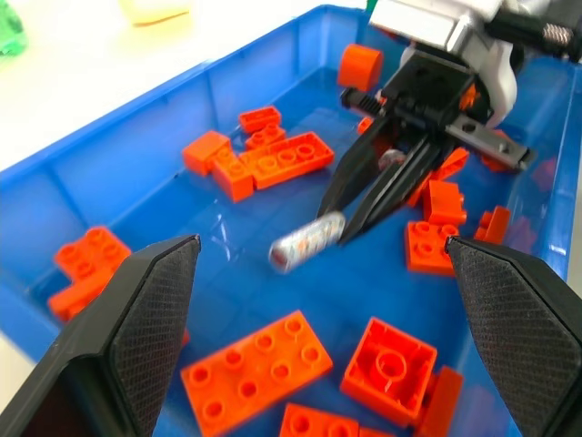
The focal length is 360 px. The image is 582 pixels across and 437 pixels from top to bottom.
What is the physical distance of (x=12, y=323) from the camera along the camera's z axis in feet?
0.409

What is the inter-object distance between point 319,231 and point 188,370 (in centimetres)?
8.6

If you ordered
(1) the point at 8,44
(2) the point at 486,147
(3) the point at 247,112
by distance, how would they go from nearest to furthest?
(2) the point at 486,147
(3) the point at 247,112
(1) the point at 8,44

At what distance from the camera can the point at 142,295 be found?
6.6 centimetres

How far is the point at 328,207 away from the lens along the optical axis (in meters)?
0.193

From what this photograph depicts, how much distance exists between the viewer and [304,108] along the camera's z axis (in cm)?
31.6

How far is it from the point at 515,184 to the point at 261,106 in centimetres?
20.7

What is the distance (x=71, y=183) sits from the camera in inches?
7.53

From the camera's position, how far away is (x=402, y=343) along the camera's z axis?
0.155 m

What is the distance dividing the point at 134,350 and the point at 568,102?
0.291 meters

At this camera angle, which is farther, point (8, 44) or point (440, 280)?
point (8, 44)

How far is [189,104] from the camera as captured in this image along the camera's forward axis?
24.2 centimetres

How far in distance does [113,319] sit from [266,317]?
0.129 metres

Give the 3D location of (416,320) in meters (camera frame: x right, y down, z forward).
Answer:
(0.066, 0.051, 0.184)

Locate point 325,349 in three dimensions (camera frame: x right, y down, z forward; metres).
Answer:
(0.017, 0.061, 0.172)

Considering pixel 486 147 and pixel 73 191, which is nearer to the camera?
pixel 486 147

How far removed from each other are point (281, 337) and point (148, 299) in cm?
10.4

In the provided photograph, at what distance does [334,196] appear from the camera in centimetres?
19.0

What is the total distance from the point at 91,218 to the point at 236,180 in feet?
0.291

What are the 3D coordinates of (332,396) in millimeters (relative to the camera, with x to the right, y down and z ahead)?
(19, 77, 157)

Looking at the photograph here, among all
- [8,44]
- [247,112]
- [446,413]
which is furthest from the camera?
[8,44]

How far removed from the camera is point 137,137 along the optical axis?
21.6 centimetres

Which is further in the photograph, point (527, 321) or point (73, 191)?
point (73, 191)
